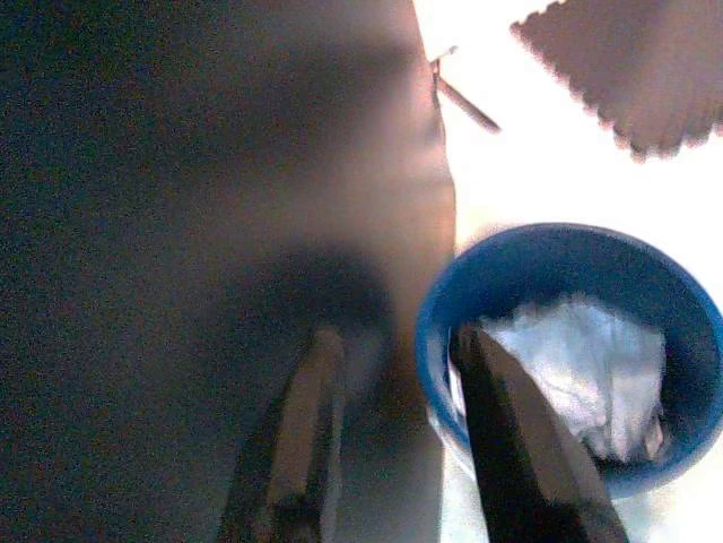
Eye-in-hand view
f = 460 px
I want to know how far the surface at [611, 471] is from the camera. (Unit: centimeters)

Estimated at 46.0 cm.

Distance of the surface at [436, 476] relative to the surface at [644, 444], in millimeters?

Around 262 mm, point to point.

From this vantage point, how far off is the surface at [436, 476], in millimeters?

The camera is 623 mm from the surface at [436, 476].

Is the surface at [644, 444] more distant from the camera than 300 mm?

Yes.

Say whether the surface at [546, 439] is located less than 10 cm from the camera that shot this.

Yes.

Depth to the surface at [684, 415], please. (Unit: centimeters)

Depth: 46.3 cm.

